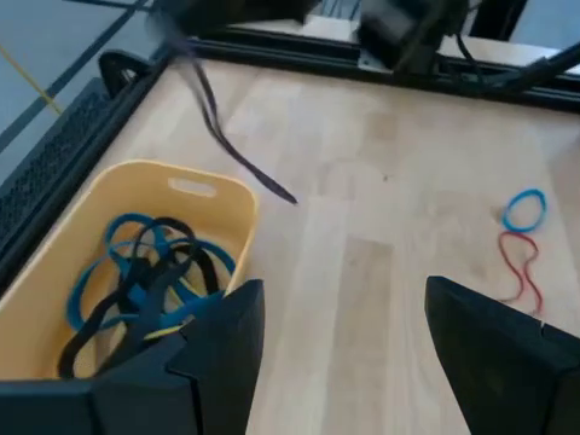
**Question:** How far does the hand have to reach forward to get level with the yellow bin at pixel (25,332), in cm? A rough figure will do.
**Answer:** Roughly 14 cm ahead of the tips.

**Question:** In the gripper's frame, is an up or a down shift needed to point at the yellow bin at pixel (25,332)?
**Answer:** You'd move down.

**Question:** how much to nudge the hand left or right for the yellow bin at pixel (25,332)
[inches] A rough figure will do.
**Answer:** From here, 8 in left.

